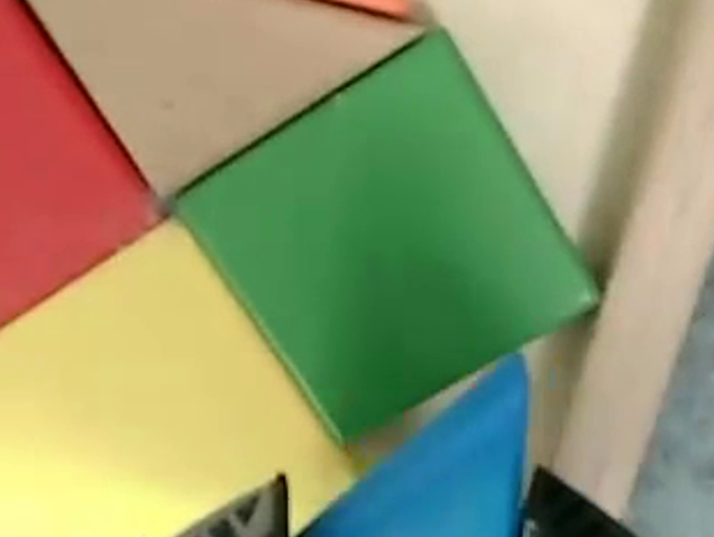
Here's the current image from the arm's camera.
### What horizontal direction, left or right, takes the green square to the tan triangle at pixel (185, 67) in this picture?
left

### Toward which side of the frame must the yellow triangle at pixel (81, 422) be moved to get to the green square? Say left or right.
right

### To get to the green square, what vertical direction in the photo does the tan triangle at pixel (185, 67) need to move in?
down

